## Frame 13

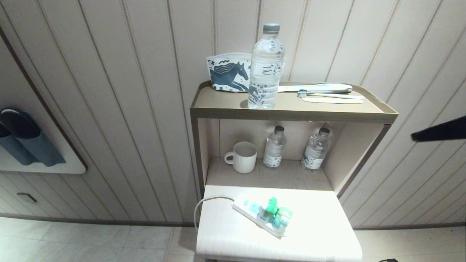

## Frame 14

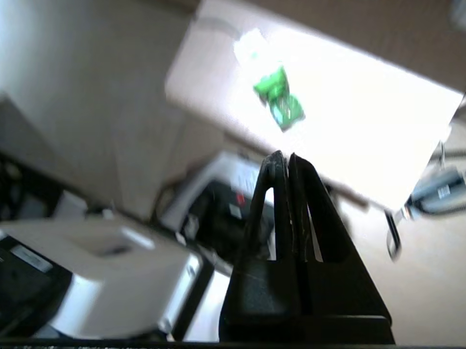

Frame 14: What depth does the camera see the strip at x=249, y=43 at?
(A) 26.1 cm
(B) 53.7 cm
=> (B)
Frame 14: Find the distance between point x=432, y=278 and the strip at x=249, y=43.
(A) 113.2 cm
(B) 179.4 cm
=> (A)
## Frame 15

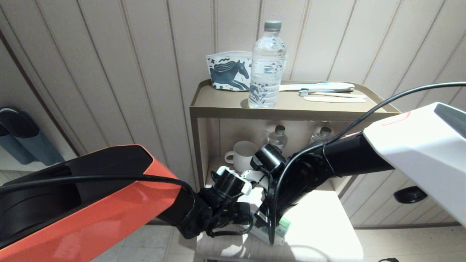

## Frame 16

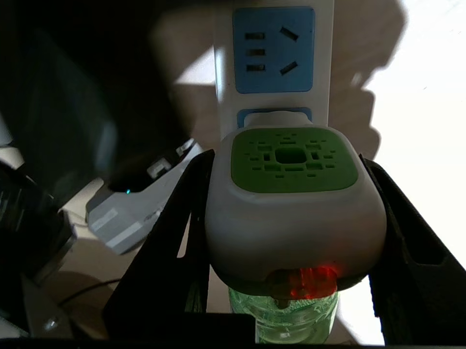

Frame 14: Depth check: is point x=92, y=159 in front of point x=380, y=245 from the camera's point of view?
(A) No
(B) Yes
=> (A)
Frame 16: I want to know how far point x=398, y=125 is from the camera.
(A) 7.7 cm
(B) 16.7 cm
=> (B)
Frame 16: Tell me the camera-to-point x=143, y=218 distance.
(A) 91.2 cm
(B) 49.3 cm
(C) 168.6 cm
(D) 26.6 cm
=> (A)
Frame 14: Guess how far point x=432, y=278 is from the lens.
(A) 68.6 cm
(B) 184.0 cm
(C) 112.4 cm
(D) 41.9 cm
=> (C)
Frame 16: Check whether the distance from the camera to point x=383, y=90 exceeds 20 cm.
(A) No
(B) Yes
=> (A)
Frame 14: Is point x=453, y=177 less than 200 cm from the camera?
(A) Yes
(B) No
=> (A)
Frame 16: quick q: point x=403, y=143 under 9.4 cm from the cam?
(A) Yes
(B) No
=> (B)
